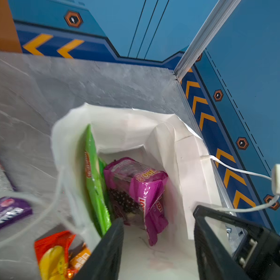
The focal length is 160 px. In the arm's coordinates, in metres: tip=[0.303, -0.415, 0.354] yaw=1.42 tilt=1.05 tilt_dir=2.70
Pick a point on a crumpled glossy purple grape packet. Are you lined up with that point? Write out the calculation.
Crumpled glossy purple grape packet: pixel (137, 191)
Where the gripper would land if lowered straight down: (89, 231)
Gap right in the image ≈ 0.047 m
Gap up in the image ≈ 0.056 m
Image right, in the arm's axes = (cos(yaw), sin(yaw)) = (cos(1.42), sin(1.42)) = (0.150, 0.989)
Image up, in the arm's axes = (-sin(yaw), cos(yaw)) = (-0.989, 0.150)
Move = gap right * image right + gap up * image up = 0.047 * (0.150, 0.989) + 0.056 * (-0.989, 0.150) = (-0.048, 0.055) m
New position = tip + move = (0.303, -0.415) + (-0.048, 0.055) = (0.255, -0.360) m
Distance to move = sqrt((-0.048)^2 + 0.055^2) = 0.073 m
Lined up (within 0.02 m)? 0.073 >= 0.02, so no
